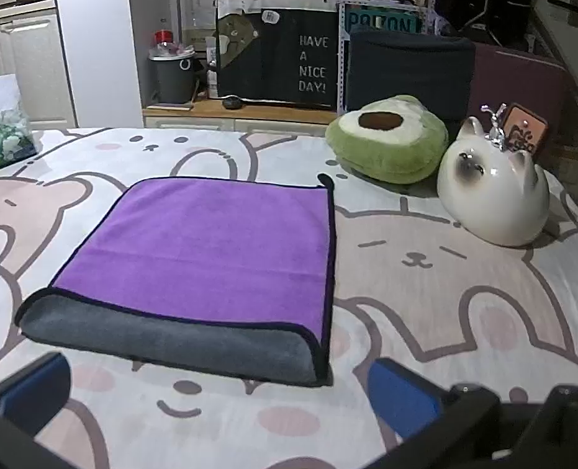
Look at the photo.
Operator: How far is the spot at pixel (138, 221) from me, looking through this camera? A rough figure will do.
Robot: Looks like 0.55 metres.
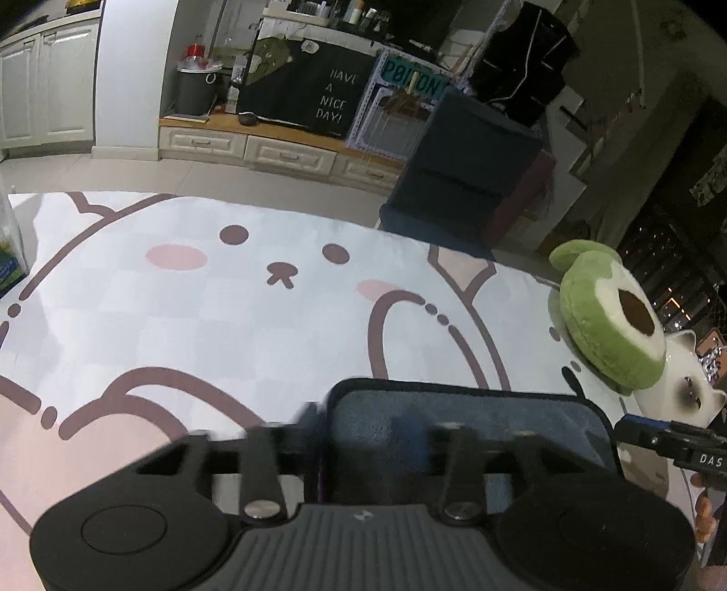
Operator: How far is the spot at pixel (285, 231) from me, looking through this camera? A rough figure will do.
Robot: Looks like 0.28 metres.
